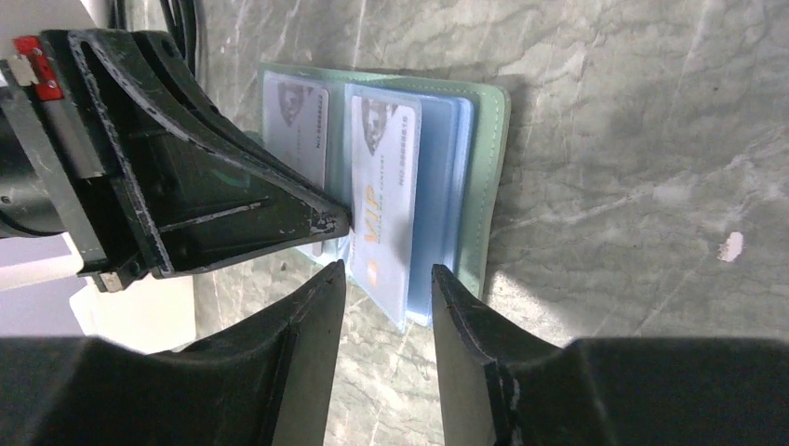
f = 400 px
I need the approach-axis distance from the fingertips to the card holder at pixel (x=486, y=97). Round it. Roughly 4 centimeters.
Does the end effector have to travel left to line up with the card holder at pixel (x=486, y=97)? No.
